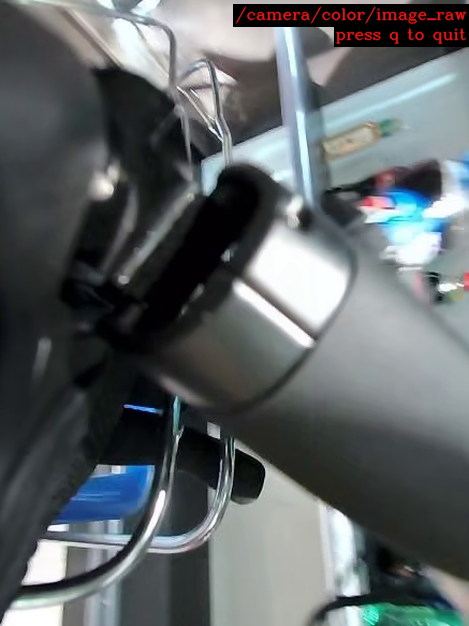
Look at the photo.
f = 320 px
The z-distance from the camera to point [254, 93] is one hundred two centimetres.
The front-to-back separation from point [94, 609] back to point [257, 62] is thirty-six centimetres.
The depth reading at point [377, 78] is ninety-one centimetres.
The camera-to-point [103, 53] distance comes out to seventy-four centimetres.
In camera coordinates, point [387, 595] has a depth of forty-two centimetres.
